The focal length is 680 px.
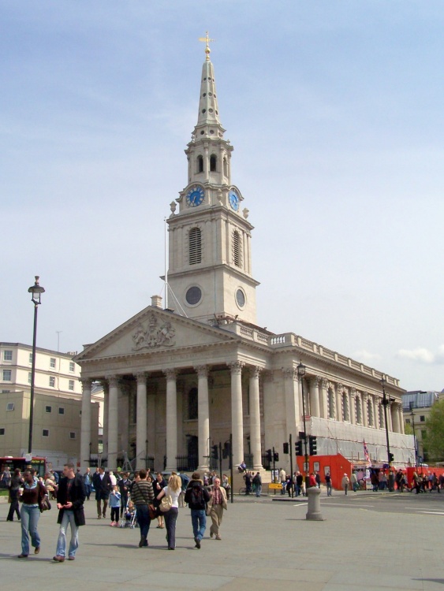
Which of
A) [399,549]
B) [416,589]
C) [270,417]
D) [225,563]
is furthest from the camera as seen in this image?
[270,417]

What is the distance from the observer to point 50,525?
75.5 feet

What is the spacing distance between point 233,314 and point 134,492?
5197cm

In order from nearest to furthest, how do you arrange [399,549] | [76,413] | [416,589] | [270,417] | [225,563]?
[416,589]
[225,563]
[399,549]
[270,417]
[76,413]

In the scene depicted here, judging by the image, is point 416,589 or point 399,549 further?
point 399,549

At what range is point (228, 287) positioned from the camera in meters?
68.2

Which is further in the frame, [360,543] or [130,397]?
[130,397]

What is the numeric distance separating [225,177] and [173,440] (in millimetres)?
31095

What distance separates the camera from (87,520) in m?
25.1

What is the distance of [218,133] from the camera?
250 ft

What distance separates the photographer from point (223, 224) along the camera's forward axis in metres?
70.0

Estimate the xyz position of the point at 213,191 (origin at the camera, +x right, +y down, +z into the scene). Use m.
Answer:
(-0.93, -11.10, 72.44)

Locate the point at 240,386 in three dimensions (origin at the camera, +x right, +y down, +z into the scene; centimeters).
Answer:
(151, 759, 5634)

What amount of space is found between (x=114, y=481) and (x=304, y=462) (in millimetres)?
28230

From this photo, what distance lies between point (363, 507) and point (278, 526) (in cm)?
1142

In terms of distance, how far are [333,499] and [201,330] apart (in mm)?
22404

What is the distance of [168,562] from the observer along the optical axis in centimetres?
1397

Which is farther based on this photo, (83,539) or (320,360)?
(320,360)

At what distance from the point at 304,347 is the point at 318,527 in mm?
41829

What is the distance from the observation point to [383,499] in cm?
3959

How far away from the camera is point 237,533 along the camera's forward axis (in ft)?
66.0

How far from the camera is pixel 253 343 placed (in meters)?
58.0

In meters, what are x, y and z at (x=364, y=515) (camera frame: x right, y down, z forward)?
(5.68, 8.78, 26.94)
